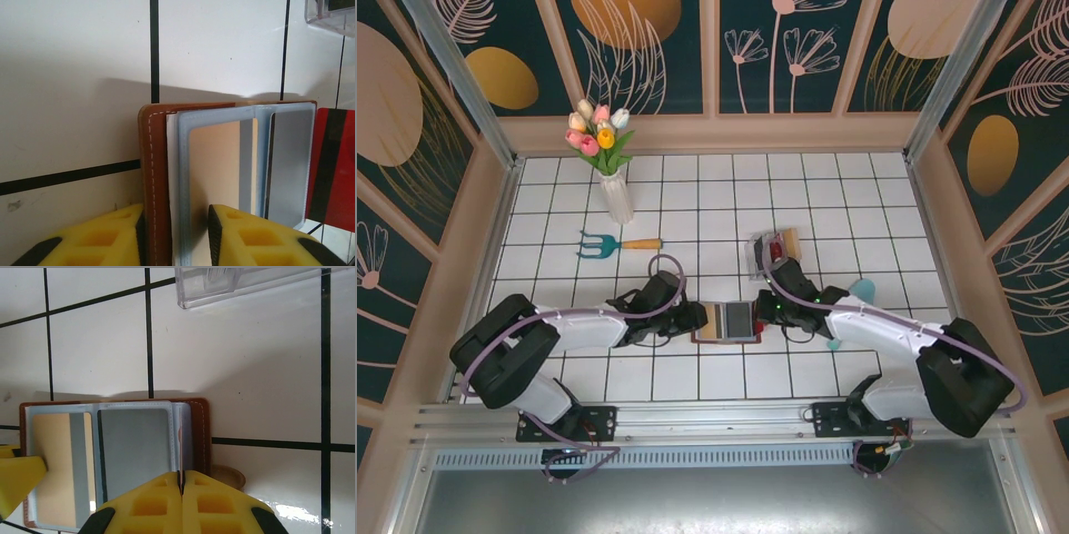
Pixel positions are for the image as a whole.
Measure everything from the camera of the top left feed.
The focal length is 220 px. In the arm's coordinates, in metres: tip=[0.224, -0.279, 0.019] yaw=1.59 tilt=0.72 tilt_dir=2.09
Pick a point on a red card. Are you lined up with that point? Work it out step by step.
Red card: at (333, 166)
Going straight down, the gripper lands at: (179, 214)
Error right in the image ≈ 0.131 m
Error up in the image ≈ 0.000 m
Image right, in the arm's axes = (cos(yaw), sin(yaw)) = (cos(1.59), sin(1.59)) = (-0.019, 1.000)
Image up, in the arm's axes = (-sin(yaw), cos(yaw)) = (-1.000, -0.019)
Move = error right · image right + error up · image up = 0.131 · (-0.019, 1.000) + 0.000 · (-1.000, -0.019) = (-0.002, 0.131) m
Goal = tip + move = (0.224, -0.279) + (-0.002, 0.131) = (0.222, -0.148) m
Length of the move = √((-0.002)² + 0.131²) = 0.131 m
Lined up (within 0.02 m)? 0.131 ≥ 0.02, so no
